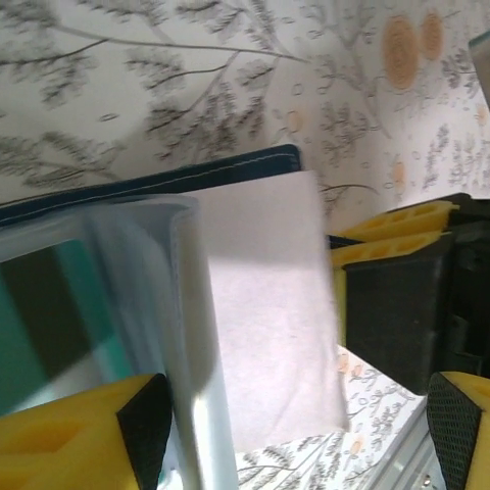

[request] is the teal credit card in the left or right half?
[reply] Left
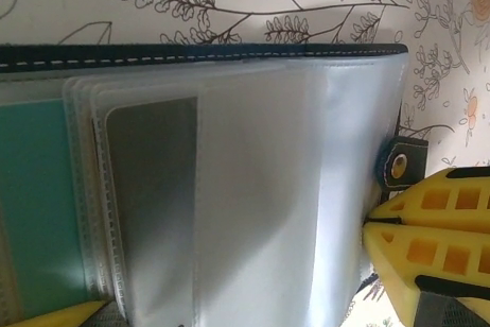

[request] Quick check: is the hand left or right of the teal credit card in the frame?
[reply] Right
